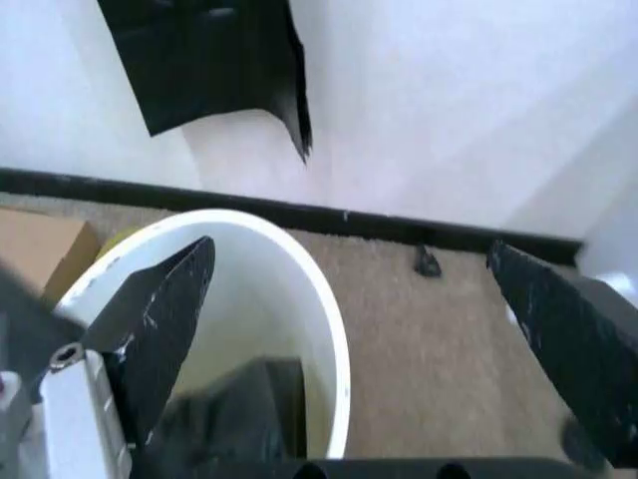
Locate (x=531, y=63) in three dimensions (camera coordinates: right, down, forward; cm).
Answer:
(27.9, -17.2, 41.3)

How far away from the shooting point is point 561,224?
56.0 centimetres

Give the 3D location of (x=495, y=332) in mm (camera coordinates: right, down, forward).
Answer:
(311, 119, 554)

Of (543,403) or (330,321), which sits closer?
(330,321)

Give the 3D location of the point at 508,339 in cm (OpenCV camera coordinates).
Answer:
(33.0, 12.6, 54.8)

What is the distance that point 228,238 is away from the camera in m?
0.330

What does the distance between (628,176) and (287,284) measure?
53.8cm

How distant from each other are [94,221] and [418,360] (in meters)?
0.679

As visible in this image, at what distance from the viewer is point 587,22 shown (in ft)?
1.238

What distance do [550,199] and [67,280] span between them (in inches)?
33.15

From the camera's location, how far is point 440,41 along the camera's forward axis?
1.361 feet

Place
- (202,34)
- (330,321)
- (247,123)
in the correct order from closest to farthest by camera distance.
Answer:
1. (330,321)
2. (202,34)
3. (247,123)

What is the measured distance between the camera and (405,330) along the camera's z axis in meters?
0.556

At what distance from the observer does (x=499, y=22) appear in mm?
391

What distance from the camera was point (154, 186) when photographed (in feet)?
2.171

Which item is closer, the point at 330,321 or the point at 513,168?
the point at 330,321

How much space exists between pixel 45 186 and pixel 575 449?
104.8cm

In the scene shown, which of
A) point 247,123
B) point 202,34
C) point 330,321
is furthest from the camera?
point 247,123

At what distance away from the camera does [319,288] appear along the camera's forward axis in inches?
11.36

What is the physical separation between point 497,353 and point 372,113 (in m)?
0.363

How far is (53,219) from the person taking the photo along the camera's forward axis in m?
0.605

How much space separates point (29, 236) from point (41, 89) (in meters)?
0.199
